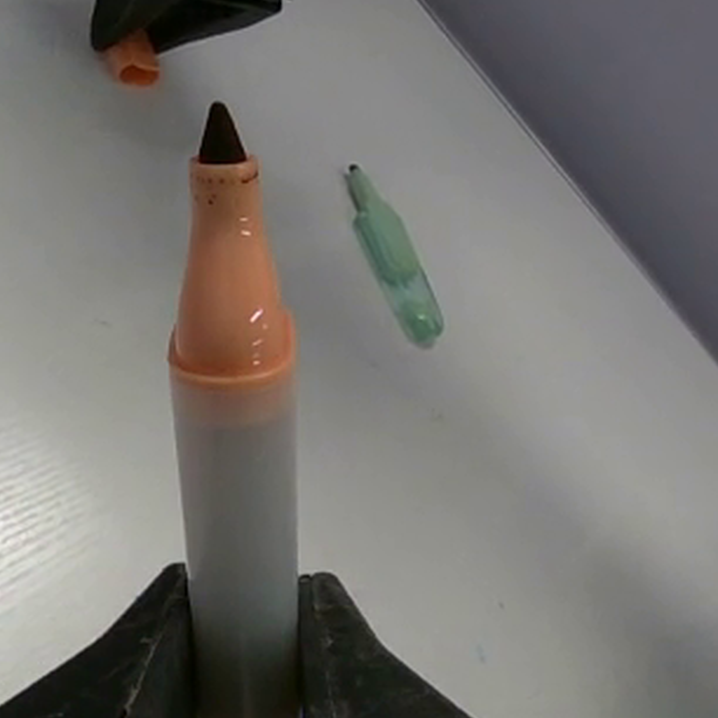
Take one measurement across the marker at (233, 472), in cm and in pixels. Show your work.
True size ≈ 1.3 cm
Edge pixels: (178, 473), (293, 472)
Size in the image = sqrt((293 - 178)^2 + (473 - 472)^2) = 115 px
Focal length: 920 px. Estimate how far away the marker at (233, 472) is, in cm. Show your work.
Distance from the camera = focal length * true size / size in the image = 920 * 1.3 / 115 = 10.4 cm
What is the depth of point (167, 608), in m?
0.120
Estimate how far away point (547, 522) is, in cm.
46.8
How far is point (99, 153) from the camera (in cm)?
42.7
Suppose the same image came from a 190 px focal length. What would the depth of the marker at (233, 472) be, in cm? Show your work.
Distance from the camera = focal length * true size / size in the image = 190 * 1.3 / 115 = 2.1 cm
